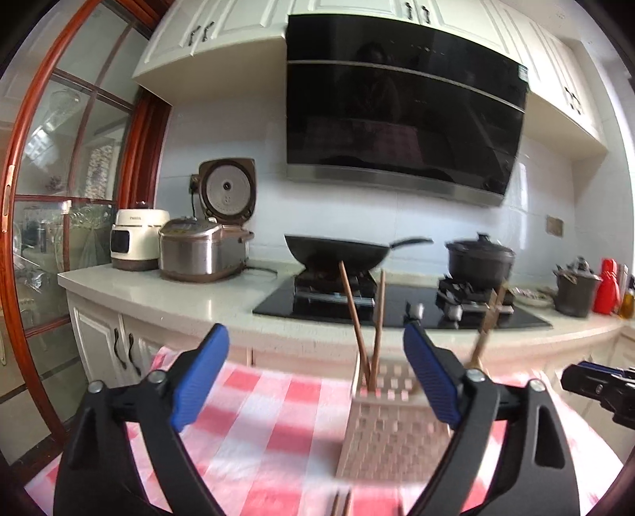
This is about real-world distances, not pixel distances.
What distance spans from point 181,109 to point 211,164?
21.32 inches

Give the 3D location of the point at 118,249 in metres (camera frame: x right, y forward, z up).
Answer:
(-0.711, 0.670, 0.044)

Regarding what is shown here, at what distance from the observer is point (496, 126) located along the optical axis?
0.62 m

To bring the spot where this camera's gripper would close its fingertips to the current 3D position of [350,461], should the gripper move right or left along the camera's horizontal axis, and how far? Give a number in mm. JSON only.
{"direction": "right", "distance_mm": 35}

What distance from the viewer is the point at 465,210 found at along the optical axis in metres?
0.92

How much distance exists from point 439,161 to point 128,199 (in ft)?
4.62

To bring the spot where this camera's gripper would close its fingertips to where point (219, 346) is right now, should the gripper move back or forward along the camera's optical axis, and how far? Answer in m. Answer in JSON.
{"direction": "back", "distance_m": 0.031}

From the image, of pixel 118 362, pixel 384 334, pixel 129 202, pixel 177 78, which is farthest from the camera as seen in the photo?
pixel 129 202

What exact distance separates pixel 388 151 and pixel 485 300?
0.59 m

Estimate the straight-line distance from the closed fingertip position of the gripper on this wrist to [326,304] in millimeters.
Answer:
468

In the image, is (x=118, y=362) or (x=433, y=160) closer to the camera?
(x=118, y=362)

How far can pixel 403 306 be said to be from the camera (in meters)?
0.62

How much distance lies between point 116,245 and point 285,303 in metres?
0.68

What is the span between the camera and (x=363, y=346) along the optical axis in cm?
25.1

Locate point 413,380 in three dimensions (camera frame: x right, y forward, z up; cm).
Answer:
(11.1, 24.2, -13.6)

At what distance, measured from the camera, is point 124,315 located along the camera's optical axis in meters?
0.47

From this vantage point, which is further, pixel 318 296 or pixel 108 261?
pixel 108 261

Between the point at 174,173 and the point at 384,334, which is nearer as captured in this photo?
the point at 384,334

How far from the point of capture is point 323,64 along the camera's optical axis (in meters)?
0.61

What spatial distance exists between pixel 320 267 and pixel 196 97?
1.13 m

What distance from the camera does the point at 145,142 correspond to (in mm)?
953

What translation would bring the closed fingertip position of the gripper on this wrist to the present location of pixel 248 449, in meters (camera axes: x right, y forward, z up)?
(-0.087, 0.108, -0.207)

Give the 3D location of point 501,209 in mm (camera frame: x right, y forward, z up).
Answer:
(867, 894, 242)

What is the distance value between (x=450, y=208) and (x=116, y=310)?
123.9cm

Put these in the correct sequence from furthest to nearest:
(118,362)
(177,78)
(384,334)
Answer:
(177,78) > (118,362) > (384,334)

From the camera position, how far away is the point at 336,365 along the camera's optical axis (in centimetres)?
41.8

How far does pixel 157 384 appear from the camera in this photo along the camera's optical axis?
64mm
